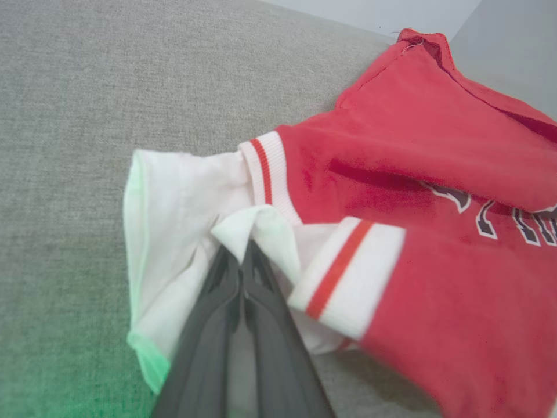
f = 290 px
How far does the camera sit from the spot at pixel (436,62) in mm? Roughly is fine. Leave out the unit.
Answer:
254
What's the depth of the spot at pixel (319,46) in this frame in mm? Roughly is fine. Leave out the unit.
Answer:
198
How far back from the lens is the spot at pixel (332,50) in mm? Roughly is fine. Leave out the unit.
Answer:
201
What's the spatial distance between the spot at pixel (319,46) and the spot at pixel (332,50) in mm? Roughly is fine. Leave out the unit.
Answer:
10
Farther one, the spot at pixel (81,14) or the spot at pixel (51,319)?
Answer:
spot at pixel (81,14)
